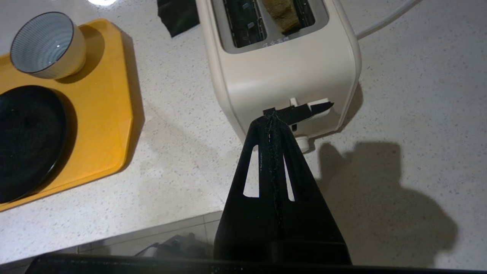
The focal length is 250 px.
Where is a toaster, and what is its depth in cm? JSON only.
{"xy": [278, 70], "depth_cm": 19.7}
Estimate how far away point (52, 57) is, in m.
0.450
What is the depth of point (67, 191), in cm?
39.0
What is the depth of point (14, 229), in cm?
38.7
